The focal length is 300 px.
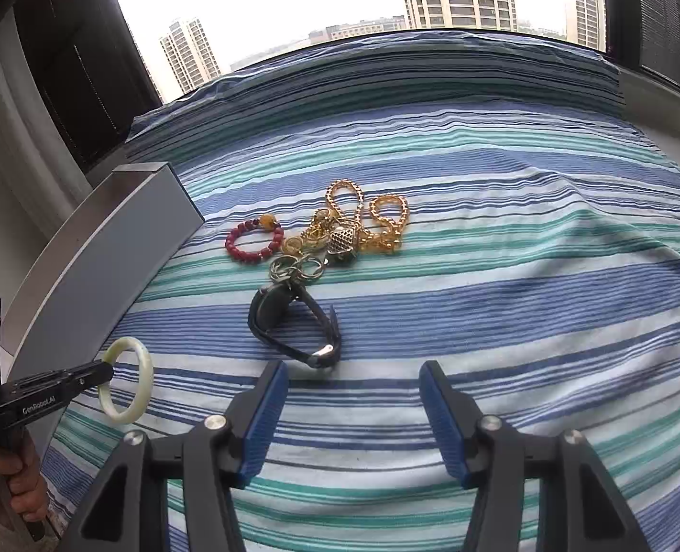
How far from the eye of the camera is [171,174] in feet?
0.99

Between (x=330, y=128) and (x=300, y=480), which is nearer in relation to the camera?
(x=300, y=480)

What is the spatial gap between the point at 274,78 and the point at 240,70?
0.15 meters

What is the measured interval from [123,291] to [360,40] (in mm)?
587

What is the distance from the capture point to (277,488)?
0.485 ft

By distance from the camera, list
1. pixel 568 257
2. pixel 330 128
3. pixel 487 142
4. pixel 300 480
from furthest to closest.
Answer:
1. pixel 330 128
2. pixel 487 142
3. pixel 568 257
4. pixel 300 480

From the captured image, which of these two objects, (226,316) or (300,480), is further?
(226,316)

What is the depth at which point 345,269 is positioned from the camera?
0.25 metres

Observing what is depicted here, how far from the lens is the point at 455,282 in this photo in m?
0.21

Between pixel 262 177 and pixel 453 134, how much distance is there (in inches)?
11.01

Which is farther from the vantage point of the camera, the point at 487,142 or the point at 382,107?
the point at 382,107

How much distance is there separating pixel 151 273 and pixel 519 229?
16.26 inches

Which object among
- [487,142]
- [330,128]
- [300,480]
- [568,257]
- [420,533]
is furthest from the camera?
[330,128]

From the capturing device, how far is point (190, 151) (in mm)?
578

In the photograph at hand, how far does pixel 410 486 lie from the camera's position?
13.2 centimetres

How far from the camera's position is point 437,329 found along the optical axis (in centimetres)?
19.3

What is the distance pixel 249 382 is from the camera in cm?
20.3

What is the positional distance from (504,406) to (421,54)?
55.9 centimetres

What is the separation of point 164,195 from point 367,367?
30.5 centimetres

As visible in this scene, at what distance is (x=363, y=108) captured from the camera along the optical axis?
0.49 m

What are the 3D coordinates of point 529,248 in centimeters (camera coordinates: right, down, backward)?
(16.2, -2.5, -21.3)

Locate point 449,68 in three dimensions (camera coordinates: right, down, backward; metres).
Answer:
(0.197, -0.388, -0.416)

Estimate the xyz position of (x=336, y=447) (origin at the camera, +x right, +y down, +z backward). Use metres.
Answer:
(-0.003, 0.106, -0.159)
